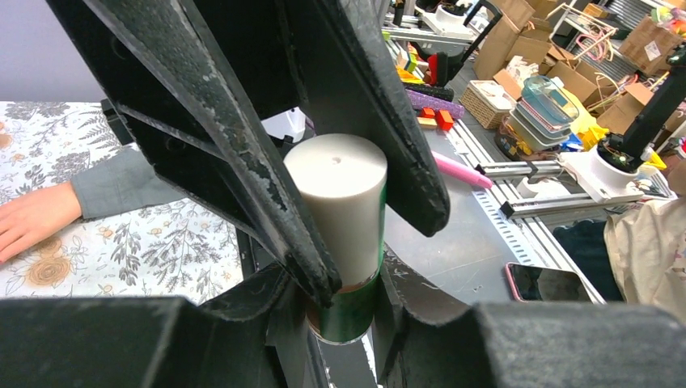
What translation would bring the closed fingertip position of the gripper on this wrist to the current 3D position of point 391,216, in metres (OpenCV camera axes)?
(0.089, 0.015, 0.491)

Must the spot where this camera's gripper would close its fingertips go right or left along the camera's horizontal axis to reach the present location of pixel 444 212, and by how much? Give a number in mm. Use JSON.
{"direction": "right", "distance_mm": 24}

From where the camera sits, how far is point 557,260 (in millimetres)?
665

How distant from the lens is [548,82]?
2.358 m

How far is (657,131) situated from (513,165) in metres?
0.299

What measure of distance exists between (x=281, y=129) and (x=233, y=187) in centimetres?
39.7

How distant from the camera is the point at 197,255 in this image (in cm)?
50.3

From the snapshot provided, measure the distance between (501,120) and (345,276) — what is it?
8.871 ft

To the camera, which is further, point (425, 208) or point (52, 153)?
point (52, 153)

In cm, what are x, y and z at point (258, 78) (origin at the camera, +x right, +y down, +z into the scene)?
(-2.9, -4.0, 11.7)

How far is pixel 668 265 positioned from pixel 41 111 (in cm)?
125.7

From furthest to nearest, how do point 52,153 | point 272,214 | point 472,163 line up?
point 472,163 > point 52,153 > point 272,214

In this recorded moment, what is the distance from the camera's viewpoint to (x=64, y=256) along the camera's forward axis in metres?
0.455

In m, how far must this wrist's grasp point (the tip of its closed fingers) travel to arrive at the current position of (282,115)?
0.357

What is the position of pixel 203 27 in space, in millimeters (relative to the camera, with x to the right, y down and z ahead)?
(-27, -32, 65)

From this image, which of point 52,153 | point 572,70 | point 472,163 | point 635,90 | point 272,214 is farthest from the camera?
point 572,70

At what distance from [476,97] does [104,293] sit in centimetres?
264.7

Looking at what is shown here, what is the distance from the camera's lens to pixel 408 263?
575 millimetres

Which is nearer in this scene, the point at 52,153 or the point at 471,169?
the point at 52,153

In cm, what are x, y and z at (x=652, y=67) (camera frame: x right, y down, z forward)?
(254.9, -107.9, 285.2)

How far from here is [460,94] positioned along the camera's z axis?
280.9 centimetres

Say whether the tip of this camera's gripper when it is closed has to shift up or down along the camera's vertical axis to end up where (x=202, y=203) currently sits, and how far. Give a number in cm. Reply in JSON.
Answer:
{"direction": "up", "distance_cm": 1.7}

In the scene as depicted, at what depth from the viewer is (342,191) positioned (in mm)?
72

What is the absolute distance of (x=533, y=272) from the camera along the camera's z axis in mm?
617

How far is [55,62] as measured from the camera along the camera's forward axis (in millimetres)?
617

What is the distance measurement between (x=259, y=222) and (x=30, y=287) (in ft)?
1.679

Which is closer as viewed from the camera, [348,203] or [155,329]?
[155,329]
